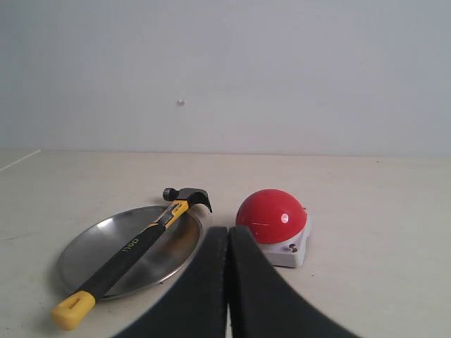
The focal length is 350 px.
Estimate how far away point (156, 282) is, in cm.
42.3
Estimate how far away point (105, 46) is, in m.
0.78
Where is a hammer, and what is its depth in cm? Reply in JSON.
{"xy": [69, 313], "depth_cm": 36.3}
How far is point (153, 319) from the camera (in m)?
0.07
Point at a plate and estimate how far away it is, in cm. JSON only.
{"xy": [96, 244], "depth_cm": 52.4}
